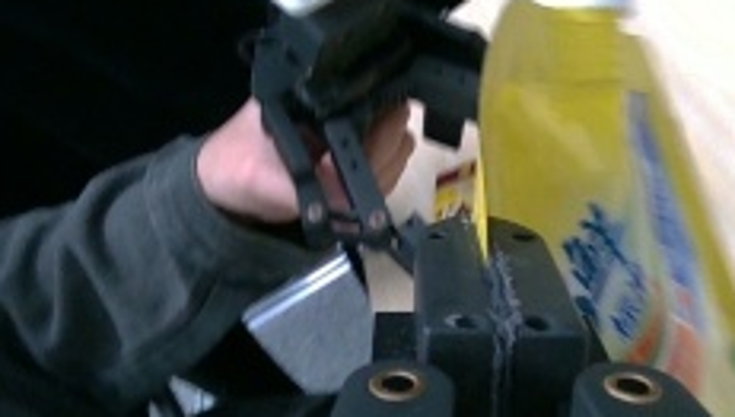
If I'm looking through this camera, how far away is the spot at pixel 224,380? Report lengths in inches.
22.1
need distance the spot at pixel 478,402 to the spot at pixel 561,361
Report lengths in inches.
0.4
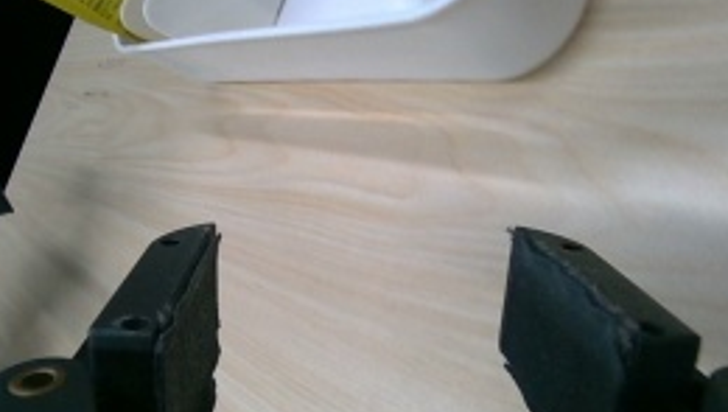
If I'm looking through this camera, how far away is the spot at pixel 208,172? Report lengths in inches.
11.6
need distance the spot at pixel 399,225 to the spot at pixel 651,23
Report lengths in inches.
3.5
